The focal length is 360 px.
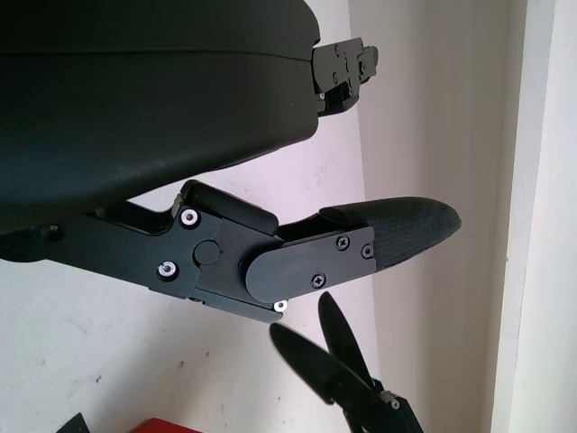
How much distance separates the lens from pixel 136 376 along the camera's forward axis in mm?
186

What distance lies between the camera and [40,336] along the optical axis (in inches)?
5.68

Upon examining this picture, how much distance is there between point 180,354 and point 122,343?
44 millimetres

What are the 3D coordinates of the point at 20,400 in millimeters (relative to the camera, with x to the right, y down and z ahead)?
(-105, 73, 138)

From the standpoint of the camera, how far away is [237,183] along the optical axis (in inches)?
10.33

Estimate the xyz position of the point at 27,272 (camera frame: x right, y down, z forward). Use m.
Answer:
(-0.104, 0.023, 0.140)

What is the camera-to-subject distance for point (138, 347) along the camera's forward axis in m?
0.186

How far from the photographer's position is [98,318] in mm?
166

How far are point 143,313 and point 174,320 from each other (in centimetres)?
2.4

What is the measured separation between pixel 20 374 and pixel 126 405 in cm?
5.9

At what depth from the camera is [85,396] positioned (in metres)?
0.161

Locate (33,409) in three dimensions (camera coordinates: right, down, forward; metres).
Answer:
(-0.103, 0.079, 0.143)

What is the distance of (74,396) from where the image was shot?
0.514 feet

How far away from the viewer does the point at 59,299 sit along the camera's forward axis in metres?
0.151

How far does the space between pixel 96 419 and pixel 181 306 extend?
2.70 inches

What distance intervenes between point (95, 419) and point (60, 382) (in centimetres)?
2.8

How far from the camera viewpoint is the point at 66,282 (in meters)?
0.153

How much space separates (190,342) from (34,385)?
88 mm
